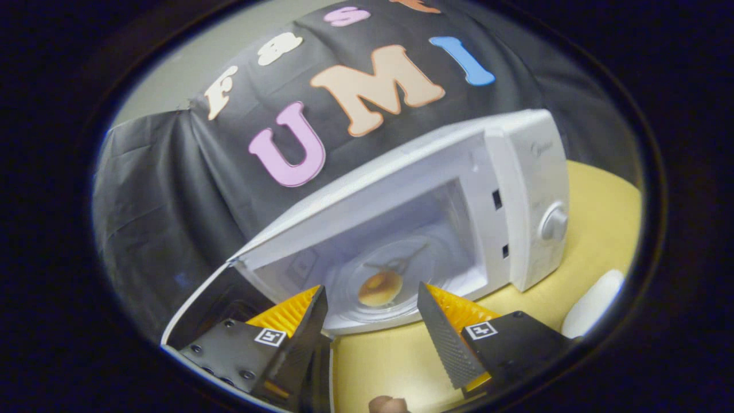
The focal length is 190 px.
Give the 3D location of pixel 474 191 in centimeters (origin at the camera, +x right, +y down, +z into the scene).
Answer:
(10.3, -2.0, 15.4)

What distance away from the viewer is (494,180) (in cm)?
14.5

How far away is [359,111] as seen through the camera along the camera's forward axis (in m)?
0.514

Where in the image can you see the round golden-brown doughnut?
(379, 288)

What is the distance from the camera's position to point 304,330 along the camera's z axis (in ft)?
0.259

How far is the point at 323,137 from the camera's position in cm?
55.9

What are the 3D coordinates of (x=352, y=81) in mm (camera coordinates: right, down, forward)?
(-49, -483, 468)

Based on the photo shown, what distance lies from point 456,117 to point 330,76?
46.2 cm

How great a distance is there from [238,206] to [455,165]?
0.842 meters

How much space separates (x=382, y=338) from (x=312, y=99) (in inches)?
30.17

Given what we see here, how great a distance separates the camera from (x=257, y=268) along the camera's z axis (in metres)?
0.211

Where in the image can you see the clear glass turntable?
[413,269]

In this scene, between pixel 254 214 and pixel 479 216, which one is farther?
pixel 254 214

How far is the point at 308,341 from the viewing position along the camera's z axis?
0.078 metres

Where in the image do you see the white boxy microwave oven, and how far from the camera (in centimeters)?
[516,189], 12.4 centimeters

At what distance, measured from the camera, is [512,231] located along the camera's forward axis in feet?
0.505

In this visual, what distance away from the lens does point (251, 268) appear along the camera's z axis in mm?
207

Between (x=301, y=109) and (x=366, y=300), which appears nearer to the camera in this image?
(x=366, y=300)

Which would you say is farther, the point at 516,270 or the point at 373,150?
the point at 373,150

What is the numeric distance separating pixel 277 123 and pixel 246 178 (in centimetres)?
28.3
